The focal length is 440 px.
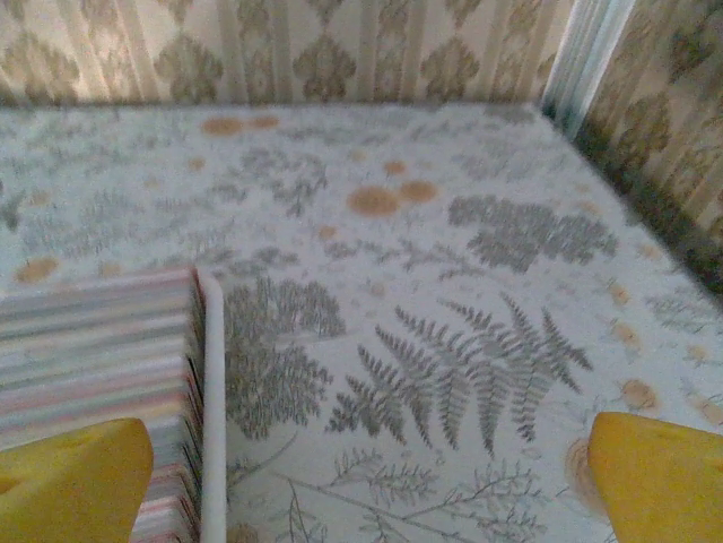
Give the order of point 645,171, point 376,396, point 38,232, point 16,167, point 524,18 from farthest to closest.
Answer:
1. point 524,18
2. point 645,171
3. point 16,167
4. point 38,232
5. point 376,396

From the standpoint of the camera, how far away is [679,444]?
0.074m

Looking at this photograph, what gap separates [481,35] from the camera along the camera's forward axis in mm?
474

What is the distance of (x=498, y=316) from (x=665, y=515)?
0.687 feet

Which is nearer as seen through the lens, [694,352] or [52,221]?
[694,352]

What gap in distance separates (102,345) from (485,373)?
191mm

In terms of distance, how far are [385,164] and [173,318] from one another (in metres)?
0.252

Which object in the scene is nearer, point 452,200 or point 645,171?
point 452,200

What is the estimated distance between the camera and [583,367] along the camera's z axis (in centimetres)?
25.5

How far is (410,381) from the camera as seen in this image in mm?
242

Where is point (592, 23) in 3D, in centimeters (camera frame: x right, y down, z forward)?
(24.0, -26.1, 45.9)

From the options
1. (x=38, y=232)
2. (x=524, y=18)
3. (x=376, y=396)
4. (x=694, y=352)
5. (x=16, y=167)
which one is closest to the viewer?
(x=376, y=396)

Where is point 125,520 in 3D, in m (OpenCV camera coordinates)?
(-0.047, 0.049, 0.085)

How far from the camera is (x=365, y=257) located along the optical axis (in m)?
0.308

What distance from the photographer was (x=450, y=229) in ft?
1.100

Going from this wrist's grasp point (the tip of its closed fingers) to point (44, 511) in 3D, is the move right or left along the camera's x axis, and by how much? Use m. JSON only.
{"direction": "left", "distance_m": 0.049}

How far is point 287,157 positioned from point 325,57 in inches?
5.90

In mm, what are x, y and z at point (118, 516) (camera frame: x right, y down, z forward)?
(-47, 46, 83)

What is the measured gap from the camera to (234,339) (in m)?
0.253

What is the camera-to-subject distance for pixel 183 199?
34.1 cm

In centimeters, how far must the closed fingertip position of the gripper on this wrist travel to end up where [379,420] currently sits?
13.8

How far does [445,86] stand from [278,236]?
310 mm

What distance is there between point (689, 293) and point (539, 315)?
116 mm

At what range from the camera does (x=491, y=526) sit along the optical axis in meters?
0.193

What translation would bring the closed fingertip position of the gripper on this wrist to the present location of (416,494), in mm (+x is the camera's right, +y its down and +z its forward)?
(22, 67, 107)

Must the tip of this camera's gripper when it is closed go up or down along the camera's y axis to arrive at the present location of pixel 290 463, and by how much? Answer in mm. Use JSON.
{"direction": "down", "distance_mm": 55}
